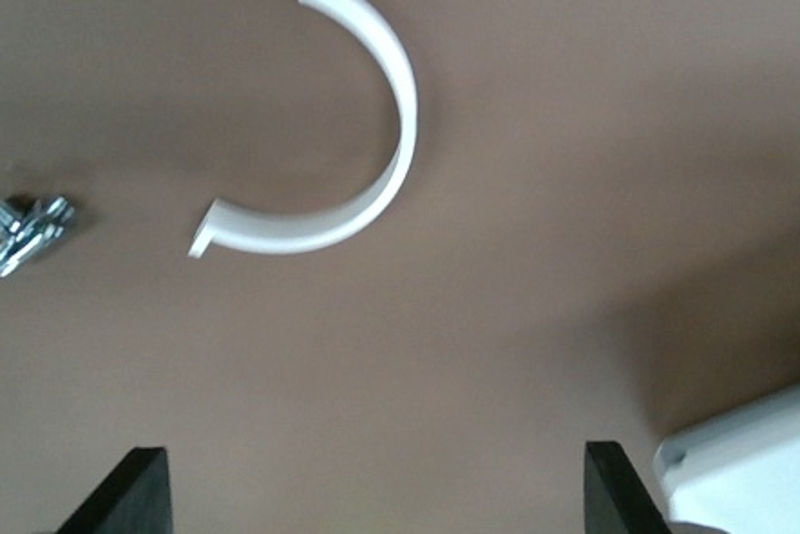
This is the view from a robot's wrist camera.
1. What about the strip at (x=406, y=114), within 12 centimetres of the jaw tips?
No
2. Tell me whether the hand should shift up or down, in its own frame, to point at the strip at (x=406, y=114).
Up
